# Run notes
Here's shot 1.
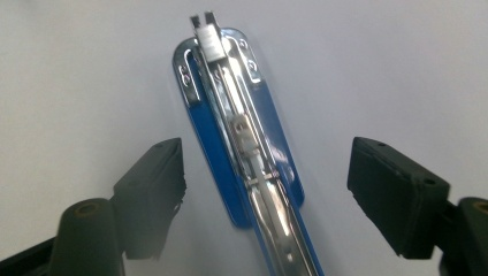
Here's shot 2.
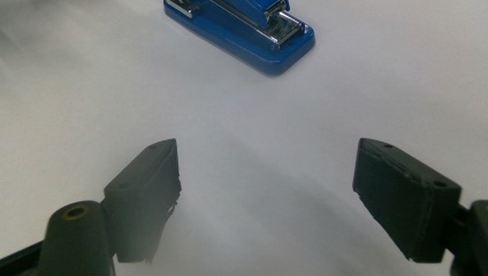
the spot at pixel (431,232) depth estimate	6.5cm
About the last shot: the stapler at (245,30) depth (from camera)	17.3cm
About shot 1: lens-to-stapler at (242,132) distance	14.1cm
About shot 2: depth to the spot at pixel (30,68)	20.3cm
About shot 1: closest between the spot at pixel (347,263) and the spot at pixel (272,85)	the spot at pixel (347,263)
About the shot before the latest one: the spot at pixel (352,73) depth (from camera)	18.0cm
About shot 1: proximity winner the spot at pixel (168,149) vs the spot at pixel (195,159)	the spot at pixel (168,149)
